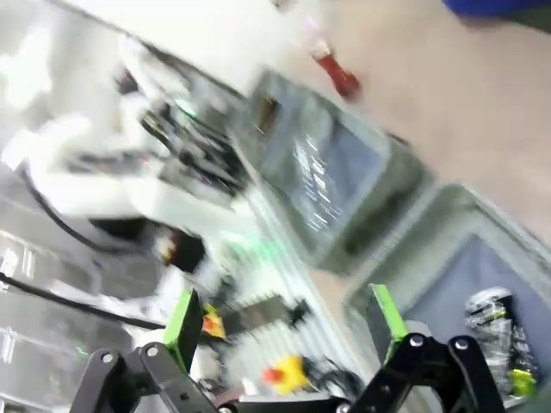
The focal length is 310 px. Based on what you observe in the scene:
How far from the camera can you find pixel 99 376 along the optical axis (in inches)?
2.97

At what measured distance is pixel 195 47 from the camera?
1601 mm

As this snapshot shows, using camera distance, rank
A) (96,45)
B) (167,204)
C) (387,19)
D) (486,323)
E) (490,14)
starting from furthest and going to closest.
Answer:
1. (96,45)
2. (167,204)
3. (387,19)
4. (490,14)
5. (486,323)

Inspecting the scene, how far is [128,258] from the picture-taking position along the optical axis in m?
3.61

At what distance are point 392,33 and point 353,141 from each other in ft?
0.95

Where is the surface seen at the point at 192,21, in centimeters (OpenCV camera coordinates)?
(-48.7, -111.1, 152.0)

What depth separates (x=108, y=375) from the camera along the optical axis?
0.08m

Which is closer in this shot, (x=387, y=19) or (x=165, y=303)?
(x=387, y=19)

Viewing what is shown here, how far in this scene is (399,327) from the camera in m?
0.10

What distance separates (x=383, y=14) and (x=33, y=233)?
3.83 metres

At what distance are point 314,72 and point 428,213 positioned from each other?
0.58m

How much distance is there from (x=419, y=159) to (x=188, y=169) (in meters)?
2.10

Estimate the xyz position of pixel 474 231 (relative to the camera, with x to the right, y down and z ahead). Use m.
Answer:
(0.245, 0.022, 0.333)

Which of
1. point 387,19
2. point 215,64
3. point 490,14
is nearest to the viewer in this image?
point 490,14

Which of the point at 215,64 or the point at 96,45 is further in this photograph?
the point at 96,45

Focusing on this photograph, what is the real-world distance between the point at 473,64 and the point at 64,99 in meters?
4.83

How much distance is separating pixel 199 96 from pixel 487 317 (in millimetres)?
2230

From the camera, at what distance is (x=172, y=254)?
2146 mm

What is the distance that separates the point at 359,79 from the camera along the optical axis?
62.3 centimetres

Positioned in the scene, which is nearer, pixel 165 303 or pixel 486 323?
pixel 486 323

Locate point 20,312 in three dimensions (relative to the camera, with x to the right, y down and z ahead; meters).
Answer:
(-2.453, 0.949, 2.149)

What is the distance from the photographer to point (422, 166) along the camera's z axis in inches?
17.33

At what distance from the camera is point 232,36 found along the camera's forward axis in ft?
5.44
